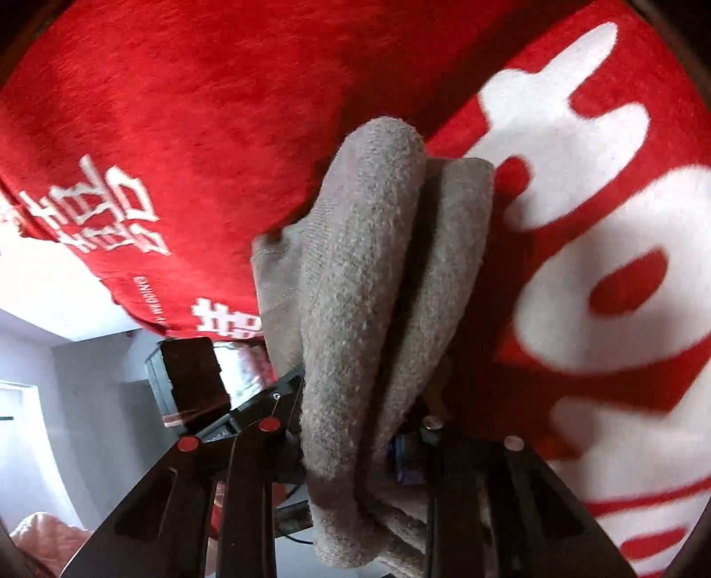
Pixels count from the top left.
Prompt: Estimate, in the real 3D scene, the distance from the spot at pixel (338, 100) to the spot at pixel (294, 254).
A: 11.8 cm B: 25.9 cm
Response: A

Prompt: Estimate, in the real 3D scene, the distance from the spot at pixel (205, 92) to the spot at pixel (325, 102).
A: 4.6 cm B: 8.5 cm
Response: B

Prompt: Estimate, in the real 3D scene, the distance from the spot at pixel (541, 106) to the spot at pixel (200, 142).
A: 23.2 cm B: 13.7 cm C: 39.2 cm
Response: A

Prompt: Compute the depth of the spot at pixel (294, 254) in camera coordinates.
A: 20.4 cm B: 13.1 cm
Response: A

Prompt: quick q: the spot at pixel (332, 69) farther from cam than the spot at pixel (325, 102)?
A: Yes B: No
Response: B

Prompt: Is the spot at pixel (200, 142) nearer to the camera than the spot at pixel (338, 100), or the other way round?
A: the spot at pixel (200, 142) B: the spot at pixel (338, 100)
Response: B

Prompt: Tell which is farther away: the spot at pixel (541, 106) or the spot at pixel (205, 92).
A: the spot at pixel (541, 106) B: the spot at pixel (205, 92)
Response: B

